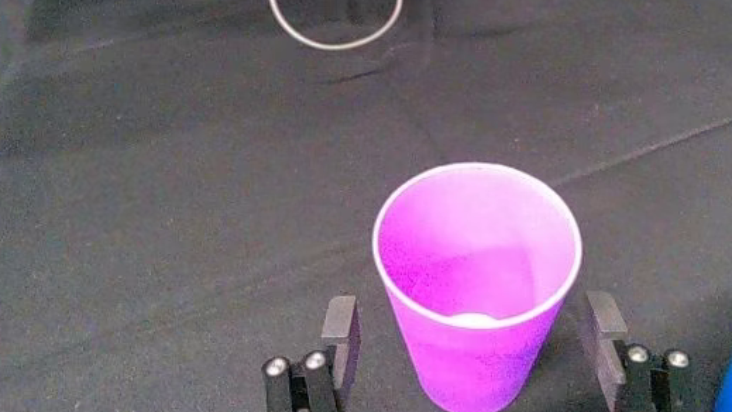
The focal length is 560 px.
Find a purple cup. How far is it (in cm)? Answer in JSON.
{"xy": [476, 240], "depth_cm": 21.5}
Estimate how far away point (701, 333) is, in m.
0.234
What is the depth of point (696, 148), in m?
0.319
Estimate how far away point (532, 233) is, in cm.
19.9
